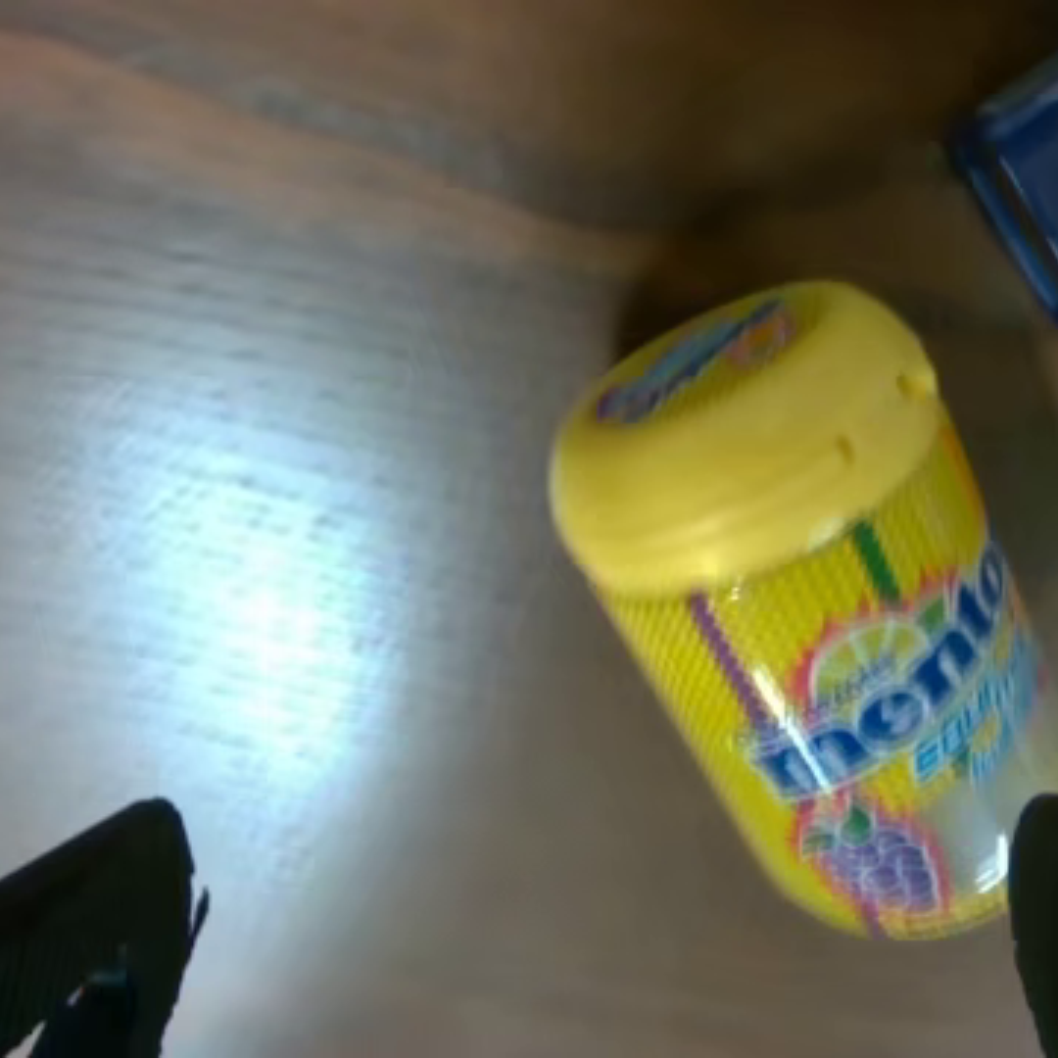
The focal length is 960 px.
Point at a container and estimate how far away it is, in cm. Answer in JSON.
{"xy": [768, 515], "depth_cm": 12.1}
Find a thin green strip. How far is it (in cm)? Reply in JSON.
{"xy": [868, 545], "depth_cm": 12.2}
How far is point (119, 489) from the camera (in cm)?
17.6
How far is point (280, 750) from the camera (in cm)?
20.0
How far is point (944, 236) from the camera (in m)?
0.16
